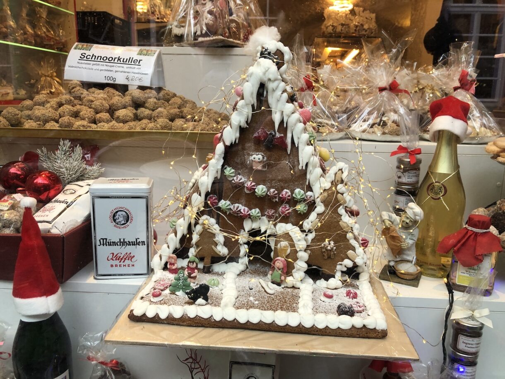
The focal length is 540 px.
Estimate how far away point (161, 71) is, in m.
1.12
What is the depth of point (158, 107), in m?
1.08
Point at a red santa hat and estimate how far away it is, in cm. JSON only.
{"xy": [34, 271], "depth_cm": 82.9}
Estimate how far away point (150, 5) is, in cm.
127.5
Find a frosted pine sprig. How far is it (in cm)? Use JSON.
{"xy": [68, 163], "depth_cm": 103.6}
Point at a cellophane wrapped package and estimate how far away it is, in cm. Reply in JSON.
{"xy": [383, 92], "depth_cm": 112.9}
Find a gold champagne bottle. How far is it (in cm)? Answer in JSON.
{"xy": [440, 206], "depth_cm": 96.4}
